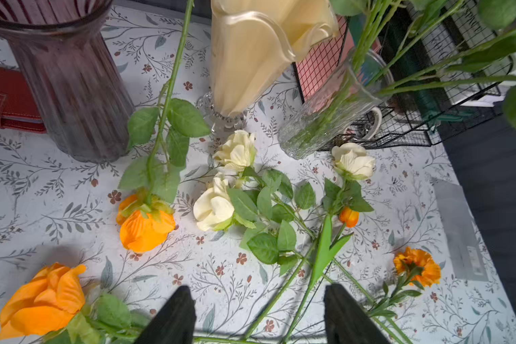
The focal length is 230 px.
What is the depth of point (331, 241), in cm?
41.2
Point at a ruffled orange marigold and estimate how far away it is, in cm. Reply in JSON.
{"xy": [416, 257], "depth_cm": 42.9}
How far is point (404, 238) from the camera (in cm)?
48.2
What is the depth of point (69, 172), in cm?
29.8
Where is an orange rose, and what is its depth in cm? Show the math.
Position in the image: (42, 306)
Edges: (25, 284), (62, 328)
Size in pixels = √((62 − 25)² + (328 − 284)²) = 57 px
True size ≈ 5.3 cm
Depth = focal length × true size / size in pixels = 230 × 5.3 / 57 = 21.4 cm
